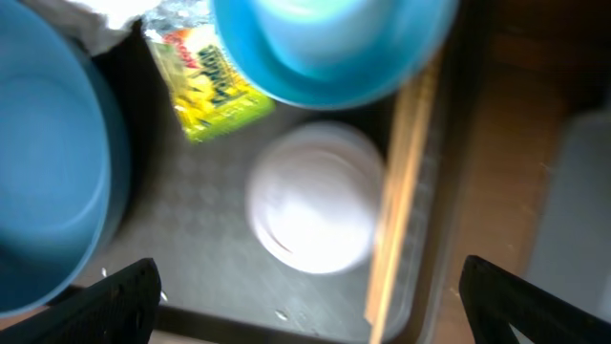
> Find out if the surface at (418, 72) is farther than 0.27 m from the camera
no
> Determine whether the surface at (101, 327) is positioned at a distance of less than 0.14 m from the camera.
yes
> The surface at (347, 204) — depth in m? Roughly is fine.
Along the camera's viewing axis, the surface at (347, 204) is 0.20 m out.
> How far into the scene is the surface at (294, 165), counting from the camera in m? Roughly is fine.
Looking through the camera, the surface at (294, 165) is about 0.20 m away.
> Next: depth of the surface at (427, 260) minus depth of the surface at (106, 324). Answer in m. Roughly is fine.
Behind the surface at (106, 324), at a greater camera distance, sits the surface at (427, 260), by 0.13 m.
> What's the camera's distance to the surface at (289, 196) in m? Roughly is fine.
The surface at (289, 196) is at a depth of 0.20 m.
